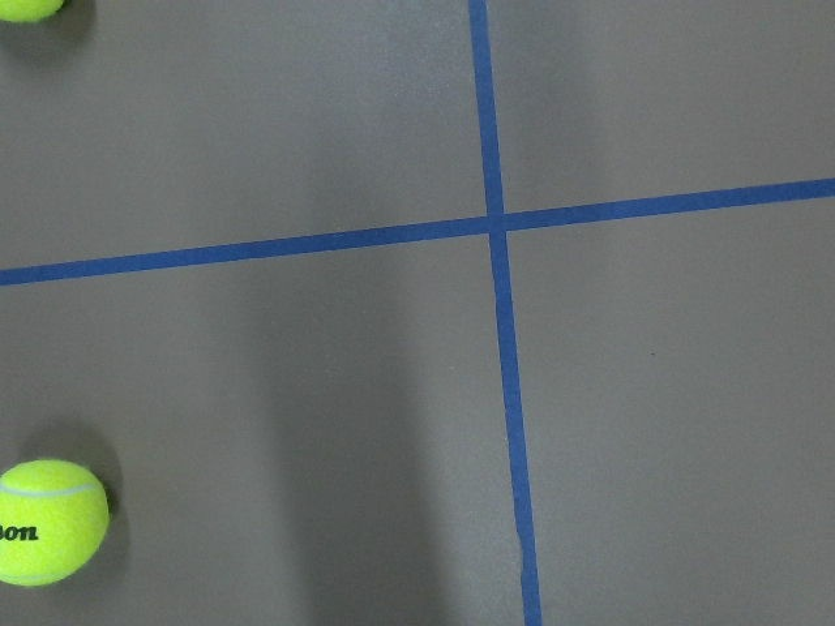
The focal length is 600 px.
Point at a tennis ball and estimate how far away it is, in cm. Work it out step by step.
Position in the image: (54, 501)
Opposite edges: (54, 461), (54, 581)
Size in pixels = 581 - 461 = 120 px
Physical size ≈ 6.4 cm
Depth = focal length * physical size / size in pixels = 600 * 6.4 / 120 = 32.0 cm
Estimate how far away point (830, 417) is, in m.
0.34
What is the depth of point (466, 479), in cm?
35.7
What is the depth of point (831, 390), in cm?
33.8
